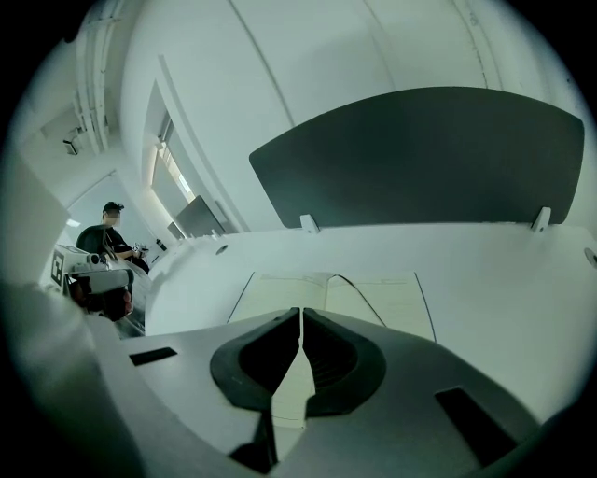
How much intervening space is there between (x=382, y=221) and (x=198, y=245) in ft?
3.436

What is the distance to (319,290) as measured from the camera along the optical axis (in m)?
0.248

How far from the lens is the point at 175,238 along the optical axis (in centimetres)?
170.6

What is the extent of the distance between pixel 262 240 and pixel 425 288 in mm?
466

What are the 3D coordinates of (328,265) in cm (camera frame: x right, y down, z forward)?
(6.0, 5.6, 28.5)

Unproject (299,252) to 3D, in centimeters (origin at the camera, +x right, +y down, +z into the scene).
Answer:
(0.1, 3.6, 35.6)

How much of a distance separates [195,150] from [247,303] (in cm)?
70.3

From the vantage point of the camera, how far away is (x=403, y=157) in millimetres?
186

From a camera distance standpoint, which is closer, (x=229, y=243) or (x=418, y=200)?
(x=418, y=200)

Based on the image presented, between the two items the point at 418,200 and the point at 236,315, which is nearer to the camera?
the point at 418,200

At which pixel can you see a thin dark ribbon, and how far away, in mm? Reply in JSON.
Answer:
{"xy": [362, 297], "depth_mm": 202}

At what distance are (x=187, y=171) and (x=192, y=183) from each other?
11.5 cm

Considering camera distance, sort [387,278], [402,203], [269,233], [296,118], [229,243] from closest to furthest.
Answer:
[387,278] → [402,203] → [296,118] → [269,233] → [229,243]

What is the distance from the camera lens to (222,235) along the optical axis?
2.413ft

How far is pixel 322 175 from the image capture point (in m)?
0.278

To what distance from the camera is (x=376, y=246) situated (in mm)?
267

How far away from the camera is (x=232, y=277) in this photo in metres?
0.390

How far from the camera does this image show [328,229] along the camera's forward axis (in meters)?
0.379
